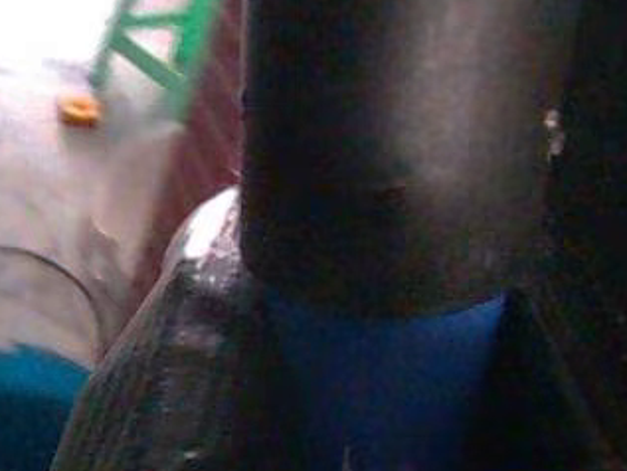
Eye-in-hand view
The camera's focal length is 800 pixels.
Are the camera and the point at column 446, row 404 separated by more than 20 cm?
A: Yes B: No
B: No
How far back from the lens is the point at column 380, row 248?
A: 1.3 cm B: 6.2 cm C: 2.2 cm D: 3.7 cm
B: 6.2 cm
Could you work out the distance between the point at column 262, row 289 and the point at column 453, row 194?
1.8 cm
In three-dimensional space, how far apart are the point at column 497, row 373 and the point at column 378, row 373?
1.0 cm
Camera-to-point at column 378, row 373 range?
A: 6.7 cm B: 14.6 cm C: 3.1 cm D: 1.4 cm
A: 6.7 cm
